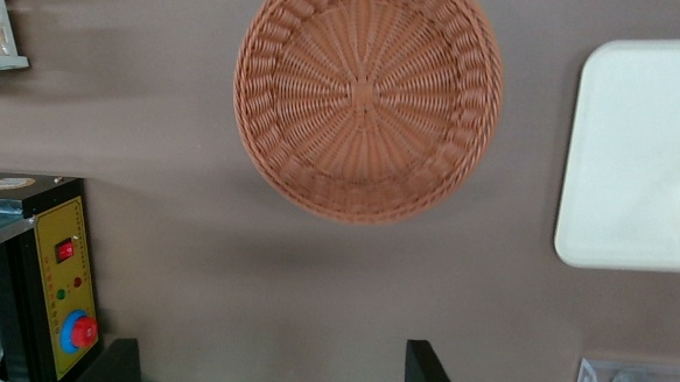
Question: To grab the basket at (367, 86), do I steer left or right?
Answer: Right.

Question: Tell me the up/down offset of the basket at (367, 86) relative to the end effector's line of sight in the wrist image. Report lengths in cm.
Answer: Up: 12.5 centimetres.

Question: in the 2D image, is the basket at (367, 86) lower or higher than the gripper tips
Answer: Higher.

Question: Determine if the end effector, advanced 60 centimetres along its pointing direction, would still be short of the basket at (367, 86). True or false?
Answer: False.

